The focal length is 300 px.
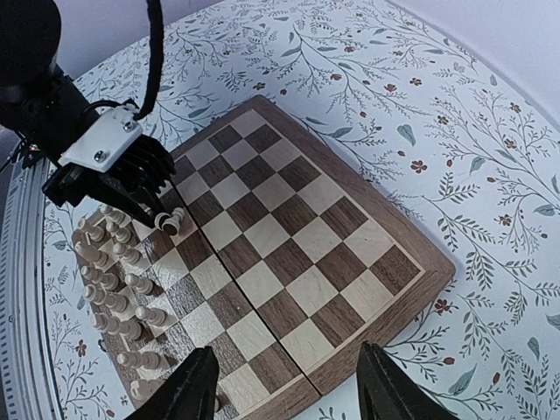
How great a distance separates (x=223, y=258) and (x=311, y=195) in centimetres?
9.3

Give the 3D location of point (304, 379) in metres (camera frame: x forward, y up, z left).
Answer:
(0.190, -0.123, -0.017)

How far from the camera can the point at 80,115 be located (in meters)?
0.182

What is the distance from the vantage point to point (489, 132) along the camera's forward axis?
0.943 feet

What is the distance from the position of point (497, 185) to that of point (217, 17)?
0.596 metres

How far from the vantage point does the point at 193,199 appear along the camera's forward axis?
28.2 cm

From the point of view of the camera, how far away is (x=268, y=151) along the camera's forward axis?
0.966ft

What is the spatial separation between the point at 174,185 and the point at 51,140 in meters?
0.140

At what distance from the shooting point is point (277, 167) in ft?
0.927

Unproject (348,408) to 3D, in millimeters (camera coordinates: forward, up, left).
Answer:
(194, -158, -53)

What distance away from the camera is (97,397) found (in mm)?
223

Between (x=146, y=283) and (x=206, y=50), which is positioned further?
(x=206, y=50)

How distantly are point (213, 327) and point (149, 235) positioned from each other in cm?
11.4

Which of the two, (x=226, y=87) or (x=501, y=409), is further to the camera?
(x=226, y=87)

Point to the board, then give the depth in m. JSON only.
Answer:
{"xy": [289, 254], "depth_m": 0.239}

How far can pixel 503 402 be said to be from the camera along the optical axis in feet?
0.538

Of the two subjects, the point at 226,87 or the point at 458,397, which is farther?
the point at 226,87

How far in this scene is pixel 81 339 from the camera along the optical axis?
0.257m
